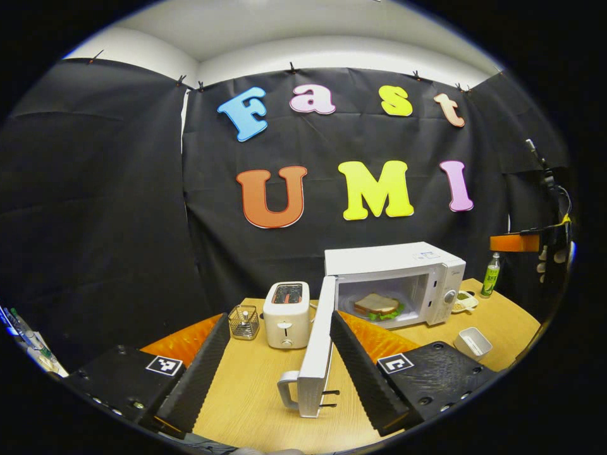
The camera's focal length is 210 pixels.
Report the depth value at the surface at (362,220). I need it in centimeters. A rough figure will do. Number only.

82

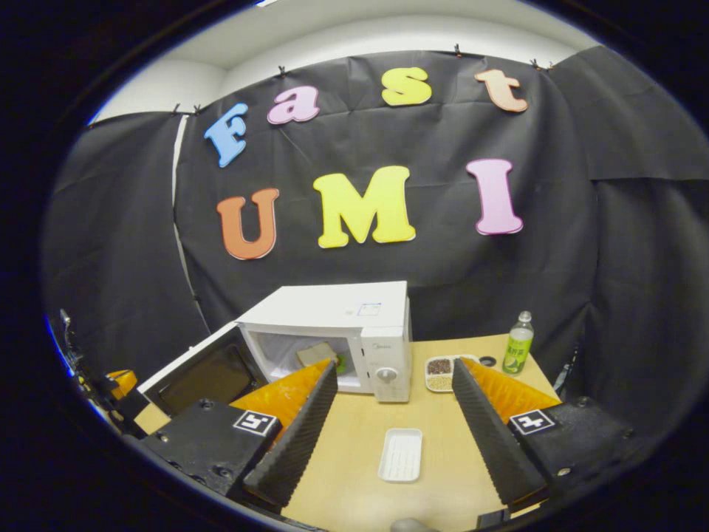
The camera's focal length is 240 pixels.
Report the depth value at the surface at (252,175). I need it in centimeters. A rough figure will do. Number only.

89

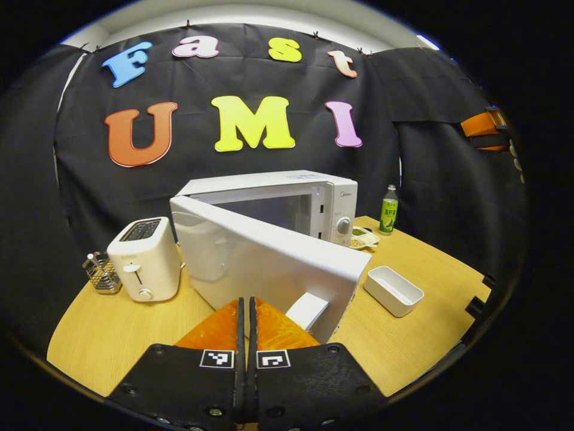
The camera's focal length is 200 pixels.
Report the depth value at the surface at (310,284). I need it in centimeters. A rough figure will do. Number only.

13

